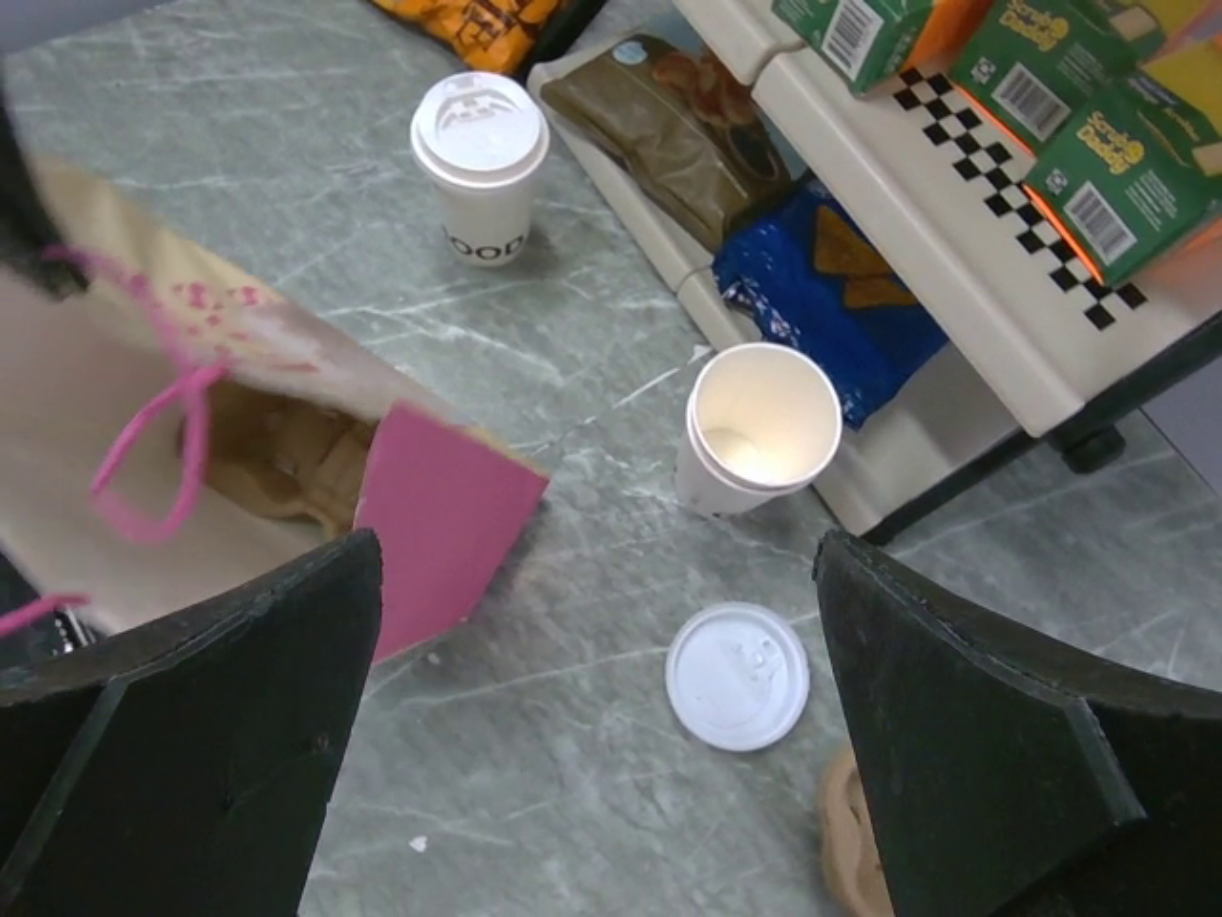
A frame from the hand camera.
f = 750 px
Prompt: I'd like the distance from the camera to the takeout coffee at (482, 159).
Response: Approximately 18.6 in

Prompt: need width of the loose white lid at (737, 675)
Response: Approximately 3.8 in

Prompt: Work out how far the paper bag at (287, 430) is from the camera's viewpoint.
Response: Approximately 20.0 in

